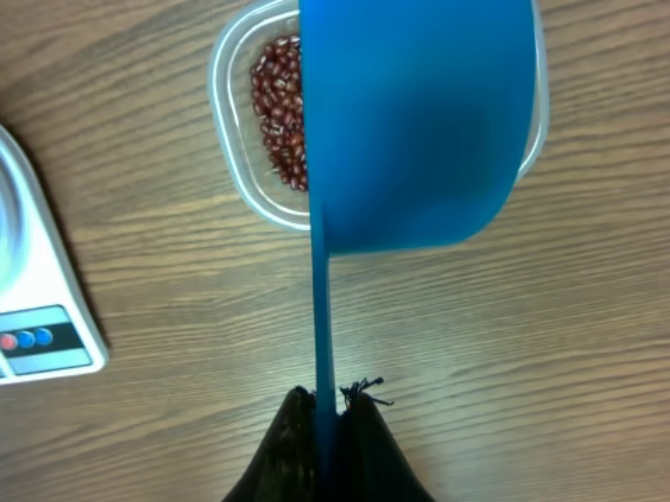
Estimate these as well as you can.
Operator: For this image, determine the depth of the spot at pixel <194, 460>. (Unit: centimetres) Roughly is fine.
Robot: Its depth is about 38 cm.
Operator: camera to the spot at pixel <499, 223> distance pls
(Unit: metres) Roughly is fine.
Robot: Around 0.30 m.
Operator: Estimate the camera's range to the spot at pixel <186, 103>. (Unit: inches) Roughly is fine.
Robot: Close to 12 in.
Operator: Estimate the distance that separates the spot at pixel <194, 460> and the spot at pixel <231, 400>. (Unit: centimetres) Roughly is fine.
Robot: Just about 7 cm.
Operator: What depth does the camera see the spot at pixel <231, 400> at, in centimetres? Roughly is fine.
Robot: 36 cm.
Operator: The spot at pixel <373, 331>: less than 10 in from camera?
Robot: No.
